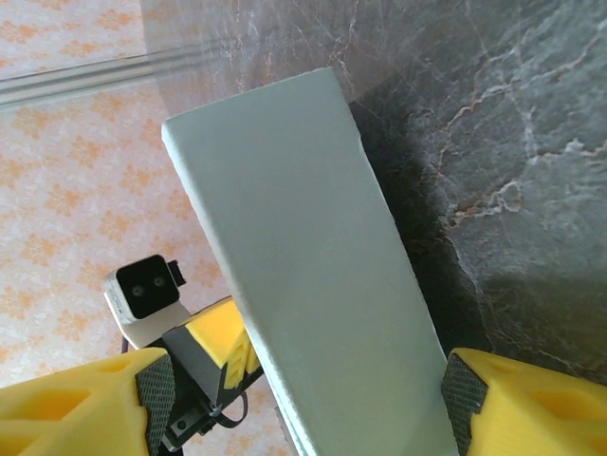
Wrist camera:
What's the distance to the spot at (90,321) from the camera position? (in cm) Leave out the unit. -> 65.9
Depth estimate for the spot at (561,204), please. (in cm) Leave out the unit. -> 6.7
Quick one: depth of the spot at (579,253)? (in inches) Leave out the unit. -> 2.6
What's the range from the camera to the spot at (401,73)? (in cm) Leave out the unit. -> 9.2
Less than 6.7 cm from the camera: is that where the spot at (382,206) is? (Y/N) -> N.
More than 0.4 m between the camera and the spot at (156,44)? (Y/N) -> Y.
